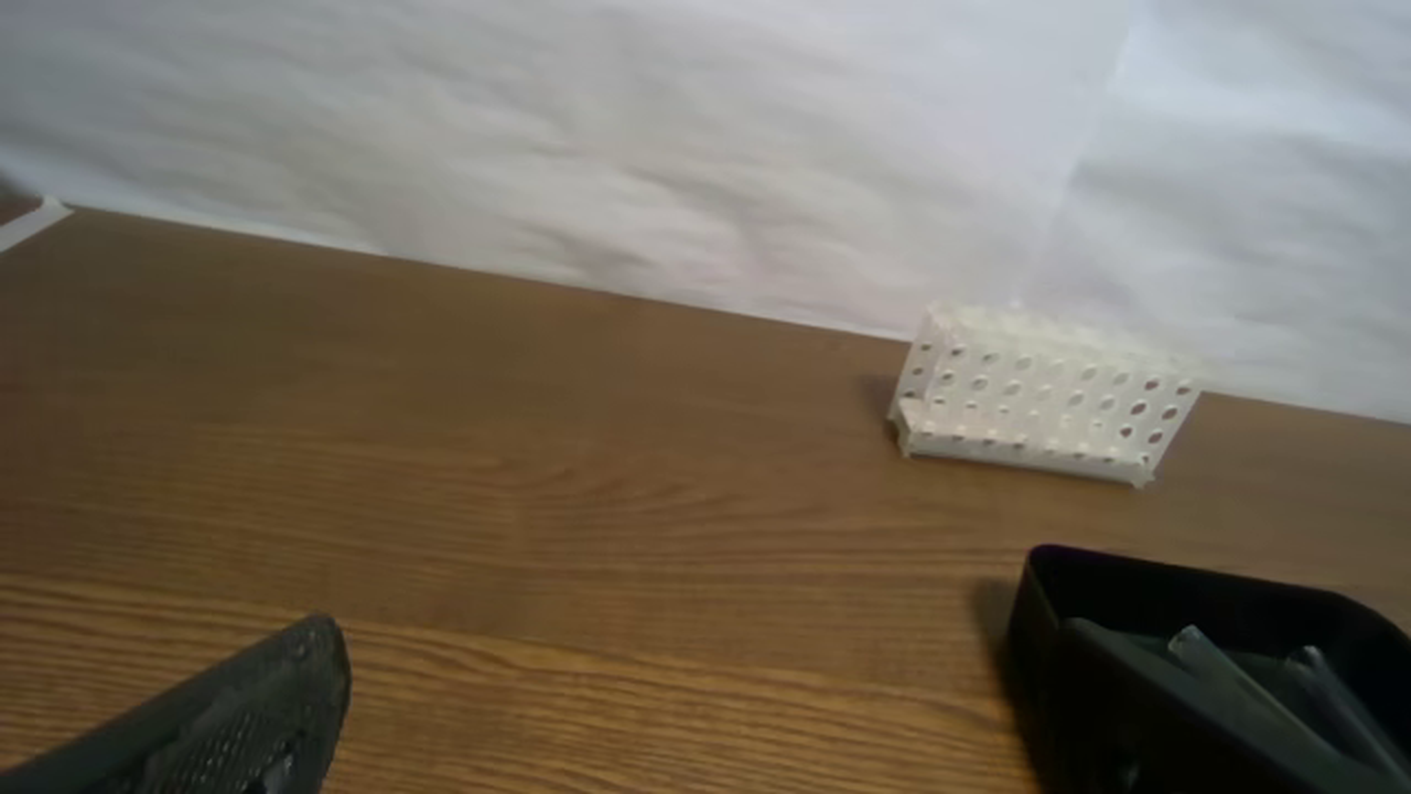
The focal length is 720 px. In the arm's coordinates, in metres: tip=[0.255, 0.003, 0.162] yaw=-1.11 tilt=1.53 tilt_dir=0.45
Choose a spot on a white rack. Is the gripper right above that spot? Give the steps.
White rack: pixel (1037, 393)
Going straight down, the gripper lands: below the picture
Gap right in the picture ~ 0.227 m
Gap up in the picture ~ 0.356 m
Picture right, in the arm's axes = (cos(yaw), sin(yaw)) = (cos(-1.11), sin(-1.11)) = (0.445, -0.896)
Picture up, in the arm's axes = (-sin(yaw), cos(yaw)) = (0.896, 0.445)
Move = gap right * picture right + gap up * picture up = 0.227 * (0.445, -0.896) + 0.356 * (0.896, 0.445) = (0.420, -0.045) m
New position = tip + move = (0.255, 0.003) + (0.420, -0.045) = (0.675, -0.042) m
Length of the move = sqrt(0.420**2 + (-0.045)**2) = 0.422 m
Lined up (within 0.02 m)? 0.422 >= 0.02, so no
